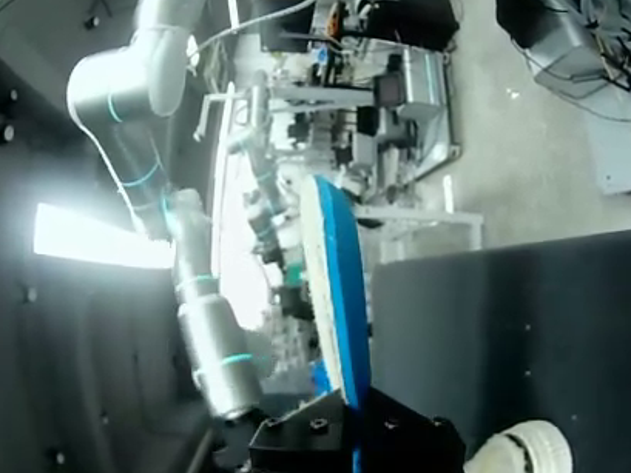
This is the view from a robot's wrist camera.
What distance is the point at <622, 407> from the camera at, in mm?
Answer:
114 millimeters
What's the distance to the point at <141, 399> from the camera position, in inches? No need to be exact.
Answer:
140 inches
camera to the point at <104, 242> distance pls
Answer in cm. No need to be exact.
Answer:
195 centimeters
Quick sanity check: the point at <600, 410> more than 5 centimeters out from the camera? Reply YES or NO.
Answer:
YES
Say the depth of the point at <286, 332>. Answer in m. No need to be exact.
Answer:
5.30 meters
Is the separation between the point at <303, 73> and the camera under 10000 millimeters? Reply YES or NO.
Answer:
YES
